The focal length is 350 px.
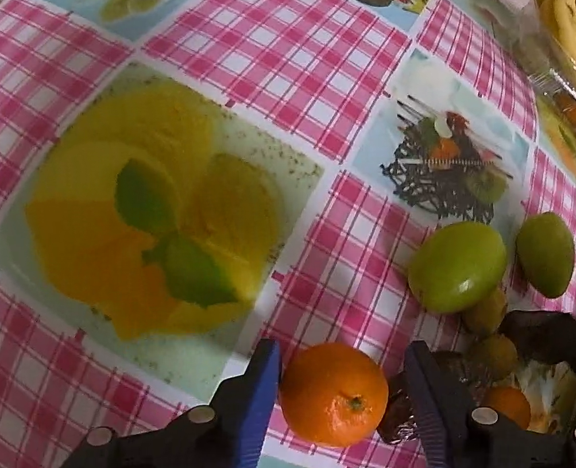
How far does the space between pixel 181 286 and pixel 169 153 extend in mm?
57

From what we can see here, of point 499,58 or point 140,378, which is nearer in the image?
point 140,378

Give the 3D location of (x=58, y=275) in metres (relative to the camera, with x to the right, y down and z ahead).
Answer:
(-0.091, 0.015, 0.117)

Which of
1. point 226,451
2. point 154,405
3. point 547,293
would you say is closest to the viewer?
point 226,451

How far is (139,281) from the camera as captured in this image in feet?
0.418

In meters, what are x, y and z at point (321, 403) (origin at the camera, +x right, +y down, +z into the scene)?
(0.010, 0.055, 0.104)

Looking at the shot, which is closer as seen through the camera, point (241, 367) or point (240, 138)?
point (241, 367)

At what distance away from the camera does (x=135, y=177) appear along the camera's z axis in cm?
13.7

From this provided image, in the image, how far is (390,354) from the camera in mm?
148

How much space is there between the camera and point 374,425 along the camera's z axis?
0.109 metres

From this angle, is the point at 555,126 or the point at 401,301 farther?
the point at 555,126

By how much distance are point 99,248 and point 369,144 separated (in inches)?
5.43

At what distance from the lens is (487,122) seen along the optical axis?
0.690 ft

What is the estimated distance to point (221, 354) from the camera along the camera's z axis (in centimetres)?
12.8

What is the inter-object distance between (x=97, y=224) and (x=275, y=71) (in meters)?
0.115

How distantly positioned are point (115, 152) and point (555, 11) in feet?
1.133

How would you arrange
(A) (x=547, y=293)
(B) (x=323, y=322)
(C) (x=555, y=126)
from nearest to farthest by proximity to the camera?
(B) (x=323, y=322)
(A) (x=547, y=293)
(C) (x=555, y=126)

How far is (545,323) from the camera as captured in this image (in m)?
0.150

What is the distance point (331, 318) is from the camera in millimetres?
146

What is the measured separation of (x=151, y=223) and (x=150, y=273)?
2.0cm

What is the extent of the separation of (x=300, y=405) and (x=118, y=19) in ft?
0.686

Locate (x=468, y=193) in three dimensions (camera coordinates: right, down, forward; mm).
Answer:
(106, -26, 189)

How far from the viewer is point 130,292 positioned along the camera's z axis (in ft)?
0.410
